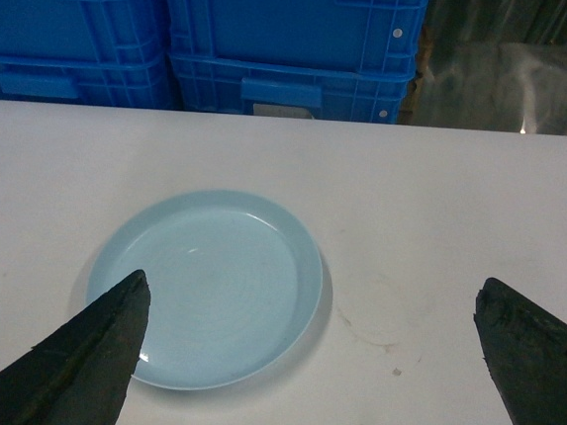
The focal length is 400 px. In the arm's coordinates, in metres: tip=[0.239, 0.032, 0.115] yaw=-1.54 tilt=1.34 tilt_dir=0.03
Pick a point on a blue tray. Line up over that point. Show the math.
Blue tray: at (206, 282)
Going straight down, the gripper lands: below the picture
Offset right in the picture ≈ -0.071 m
Offset up in the picture ≈ 0.133 m
Picture right, in the arm's axes = (cos(yaw), sin(yaw)) = (cos(-1.54), sin(-1.54)) = (0.031, -1.000)
Picture up, in the arm's axes = (-sin(yaw), cos(yaw)) = (1.000, 0.031)
Move = offset right · picture right + offset up · picture up = -0.071 · (0.031, -1.000) + 0.133 · (1.000, 0.031) = (0.131, 0.075) m
Goal = tip + move = (0.239, 0.032) + (0.131, 0.075) = (0.370, 0.107) m
Distance to move = √(0.131² + 0.075²) = 0.151 m
Lined up to begin with (within 0.02 m)? 0.151 ≥ 0.02, so no
